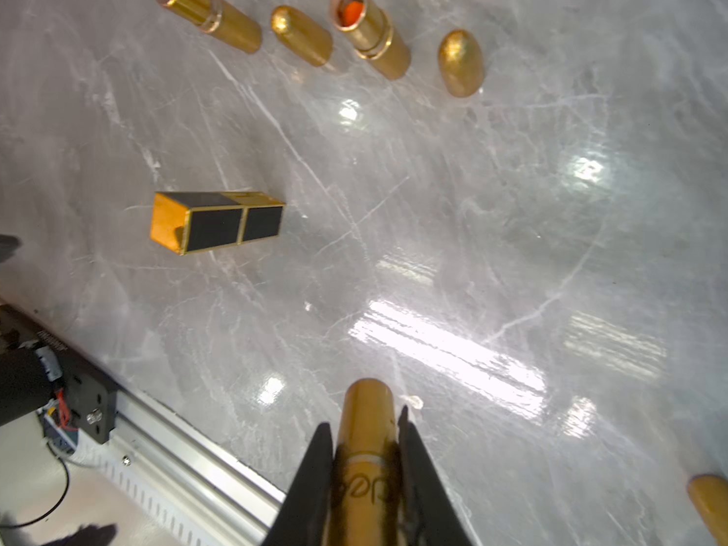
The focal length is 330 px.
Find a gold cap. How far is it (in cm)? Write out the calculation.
Location: (306, 38)
Opposite edges: (272, 12), (329, 55)
Size in pixels = √((329 - 272)² + (55 - 12)²) = 71 px
Real size ≈ 3.7 cm
Depth = focal length · real size / size in pixels = 330 · 3.7 / 71 = 17.2 cm
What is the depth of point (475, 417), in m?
0.190
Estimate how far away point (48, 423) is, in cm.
38.4
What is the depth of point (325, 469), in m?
0.075
